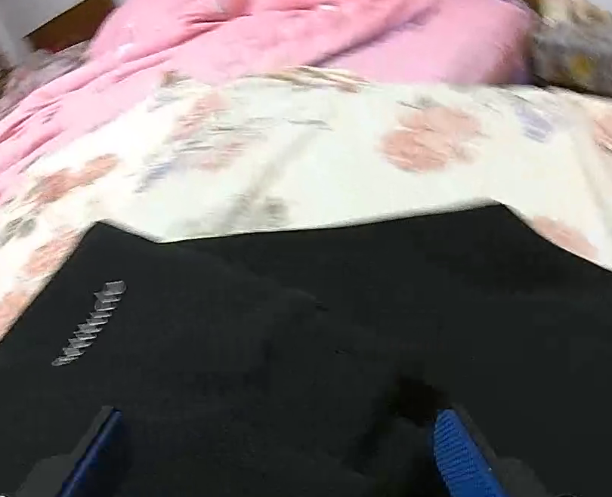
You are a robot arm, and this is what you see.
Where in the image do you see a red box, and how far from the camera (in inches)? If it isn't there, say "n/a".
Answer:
n/a
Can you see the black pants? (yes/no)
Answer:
yes
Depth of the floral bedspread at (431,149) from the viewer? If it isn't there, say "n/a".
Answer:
about 14.0 inches
